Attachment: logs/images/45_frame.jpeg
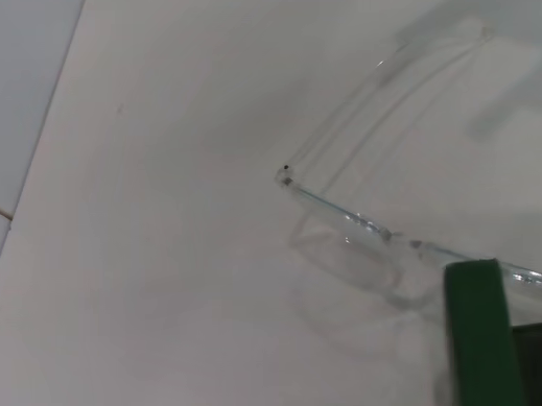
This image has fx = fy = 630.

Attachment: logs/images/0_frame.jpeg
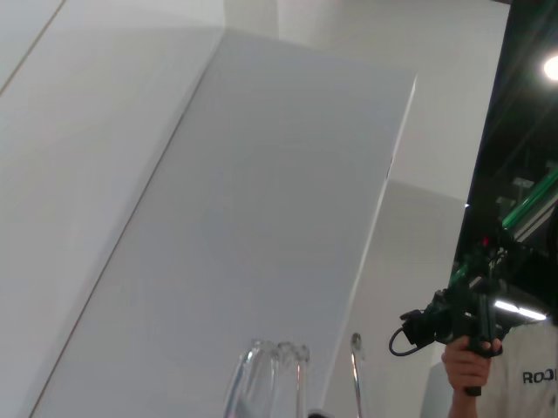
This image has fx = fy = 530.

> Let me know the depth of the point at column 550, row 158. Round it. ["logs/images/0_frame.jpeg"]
Approx. 4.76 meters.
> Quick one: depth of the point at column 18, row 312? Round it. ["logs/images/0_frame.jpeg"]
Approx. 0.65 meters.
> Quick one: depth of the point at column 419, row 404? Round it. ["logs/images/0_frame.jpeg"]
Approx. 1.78 meters.
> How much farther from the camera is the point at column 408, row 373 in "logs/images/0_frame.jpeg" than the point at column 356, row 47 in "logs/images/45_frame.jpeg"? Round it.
1.43 meters.
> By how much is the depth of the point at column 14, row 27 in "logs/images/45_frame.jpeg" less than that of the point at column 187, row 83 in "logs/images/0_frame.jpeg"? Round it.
0.43 meters.
